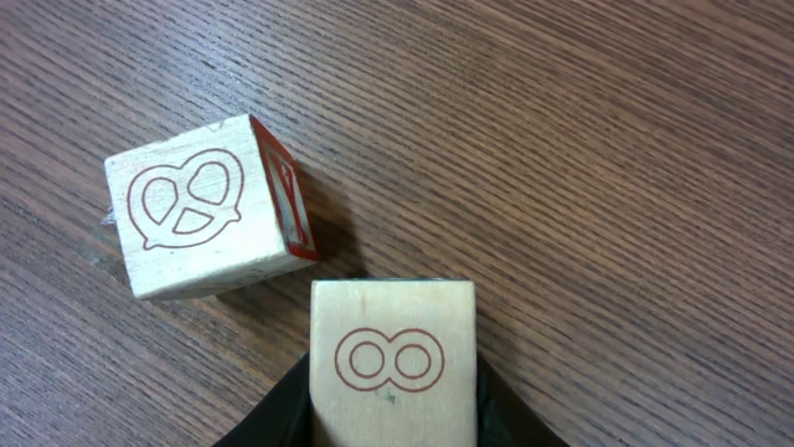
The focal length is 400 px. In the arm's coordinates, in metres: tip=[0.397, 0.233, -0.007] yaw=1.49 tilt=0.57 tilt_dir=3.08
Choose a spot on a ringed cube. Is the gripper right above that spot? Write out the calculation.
Ringed cube: at (391, 354)
Going straight down, the gripper lands at: (392, 370)
Offset right in the image: about 0.000 m
Offset up in the image: about 0.008 m
Image right, in the arm's axes = (cos(yaw), sin(yaw)) = (cos(1.49), sin(1.49)) = (0.081, 0.997)
Image up, in the arm's axes = (-sin(yaw), cos(yaw)) = (-0.997, 0.081)
Move = offset right * image right + offset up * image up = 0.000 * (0.081, 0.997) + 0.008 * (-0.997, 0.081) = (-0.008, 0.001) m
New position = tip + move = (0.397, 0.233) + (-0.008, 0.001) = (0.389, 0.234) m
Length of the move = sqrt((-0.008)^2 + 0.001^2) = 0.008 m
Lined up (within 0.02 m)? 0.008 < 0.02, so yes
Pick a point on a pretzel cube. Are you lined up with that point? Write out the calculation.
Pretzel cube: at (204, 224)
Going straight down, the gripper lands at: (392, 370)
Offset right in the image: about -0.035 m
Offset up in the image: about 0.031 m
Image right, in the arm's axes = (cos(yaw), sin(yaw)) = (cos(1.49), sin(1.49)) = (0.081, 0.997)
Image up, in the arm's axes = (-sin(yaw), cos(yaw)) = (-0.997, 0.081)
Move = offset right * image right + offset up * image up = -0.035 * (0.081, 0.997) + 0.031 * (-0.997, 0.081) = (-0.034, -0.032) m
New position = tip + move = (0.397, 0.233) + (-0.034, -0.032) = (0.363, 0.201) m
Length of the move = sqrt((-0.034)^2 + (-0.032)^2) = 0.047 m
Lined up (within 0.02 m)? 0.047 >= 0.02, so no
